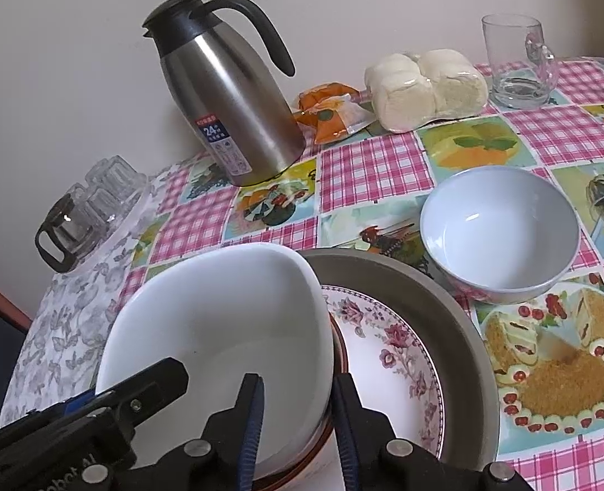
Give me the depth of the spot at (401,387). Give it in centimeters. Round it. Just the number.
17
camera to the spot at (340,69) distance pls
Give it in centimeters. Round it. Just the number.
52
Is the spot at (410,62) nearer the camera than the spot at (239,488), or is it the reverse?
spot at (239,488)
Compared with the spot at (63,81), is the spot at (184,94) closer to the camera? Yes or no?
yes
